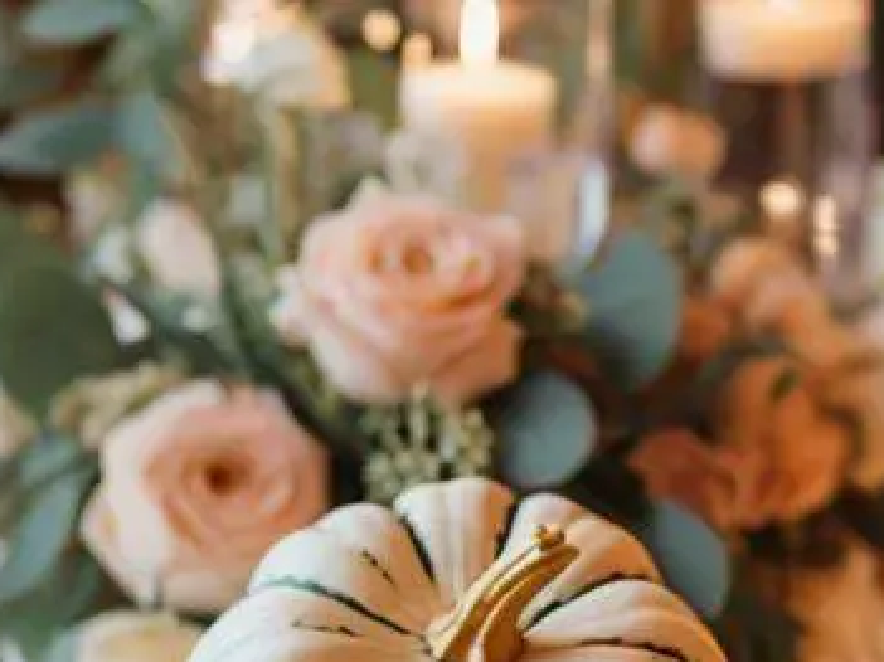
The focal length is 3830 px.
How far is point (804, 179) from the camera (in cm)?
132.4
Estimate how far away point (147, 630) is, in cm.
104.3
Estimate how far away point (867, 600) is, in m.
1.15
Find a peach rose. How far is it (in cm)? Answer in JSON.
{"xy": [406, 298], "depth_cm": 100.6}
